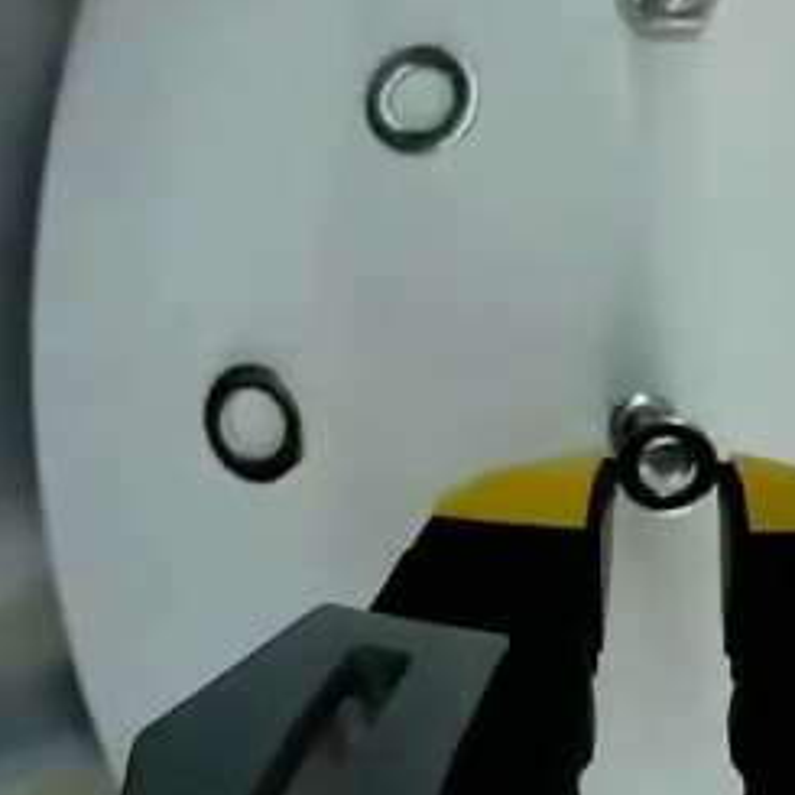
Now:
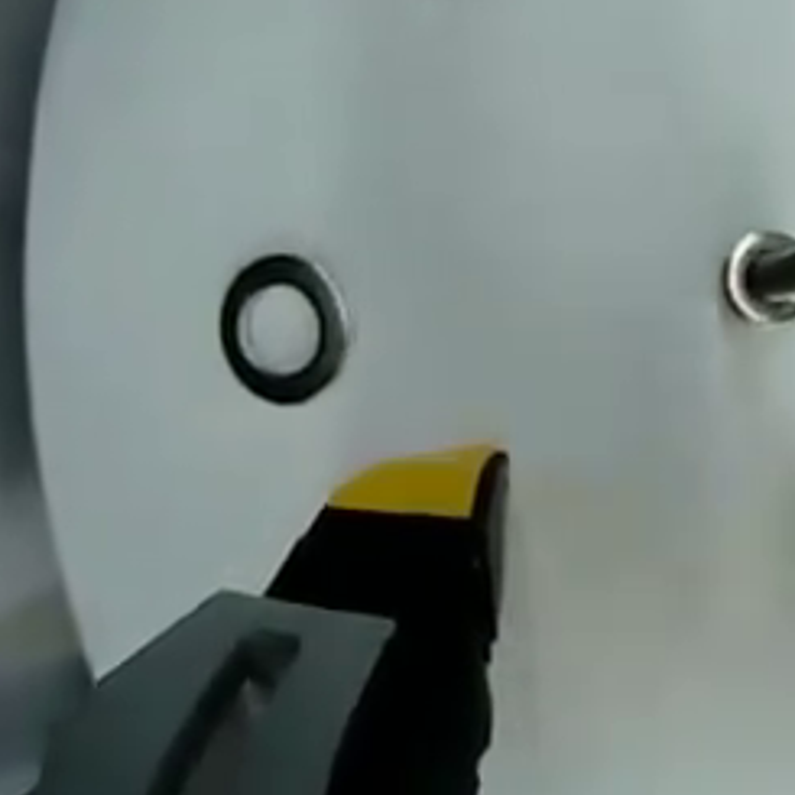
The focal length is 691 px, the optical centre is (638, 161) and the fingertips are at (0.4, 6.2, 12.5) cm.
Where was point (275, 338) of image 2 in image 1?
[250, 430]
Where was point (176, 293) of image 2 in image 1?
[166, 380]
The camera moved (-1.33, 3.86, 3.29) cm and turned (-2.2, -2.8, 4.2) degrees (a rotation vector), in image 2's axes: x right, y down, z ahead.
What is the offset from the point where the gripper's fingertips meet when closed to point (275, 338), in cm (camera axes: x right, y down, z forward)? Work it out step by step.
In image 1: (250, 430)
Lens distortion: too large to triangulate
Depth ≈ 14.6 cm
Right of the camera ≈ -8.7 cm
Down from the camera ≈ 4.3 cm
Offset = (right, down, depth) - fingertips = (-8.7, 4.3, 14.6) - (0.4, 6.2, 12.5) = (-9.1, -1.9, 2.1) cm
Would closing now pinch that exact spot? no
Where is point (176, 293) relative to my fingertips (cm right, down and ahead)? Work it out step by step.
In image 1: (166, 380)
Lens distortion: too large to triangulate
Depth ≈ 14.8 cm
Right of the camera ≈ -12.0 cm
Down from the camera ≈ 3.4 cm
Offset = (right, down, depth) - fingertips = (-12.0, 3.4, 14.8) - (0.4, 6.2, 12.5) = (-12.4, -2.8, 2.3) cm
Would closing now pinch that exact spot? no
